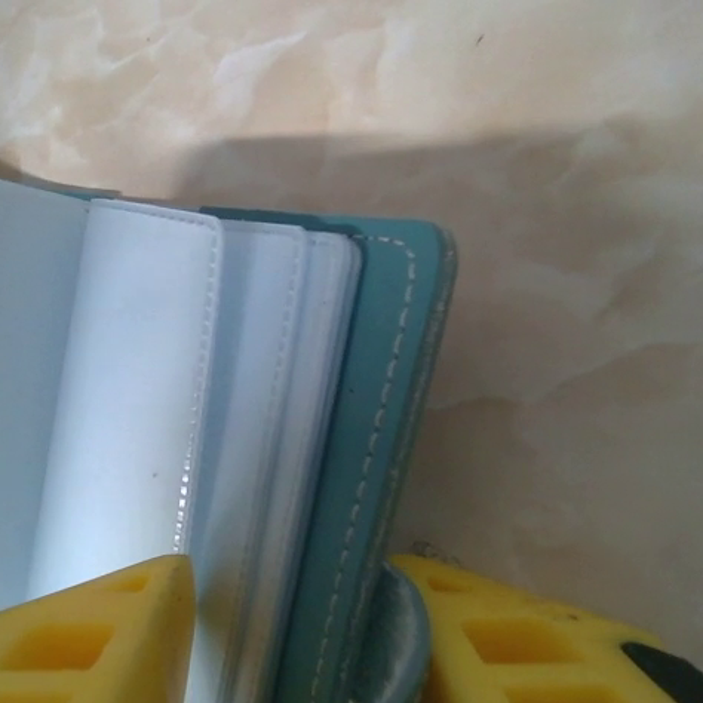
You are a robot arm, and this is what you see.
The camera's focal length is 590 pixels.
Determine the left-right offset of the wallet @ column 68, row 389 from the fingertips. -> Left: 2.0 inches.
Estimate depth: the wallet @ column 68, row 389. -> 5.5 inches.
